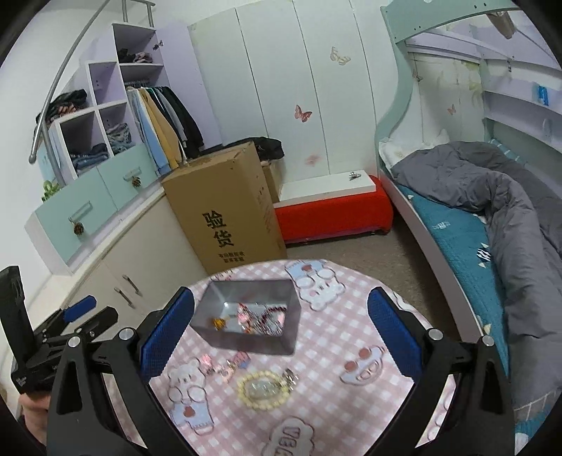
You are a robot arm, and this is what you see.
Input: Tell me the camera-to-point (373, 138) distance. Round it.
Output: 137 cm
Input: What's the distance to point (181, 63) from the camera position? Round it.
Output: 107 cm
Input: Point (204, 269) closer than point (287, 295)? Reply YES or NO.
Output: NO
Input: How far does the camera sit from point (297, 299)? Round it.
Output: 32 cm
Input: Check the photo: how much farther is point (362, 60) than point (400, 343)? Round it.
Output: 98 cm
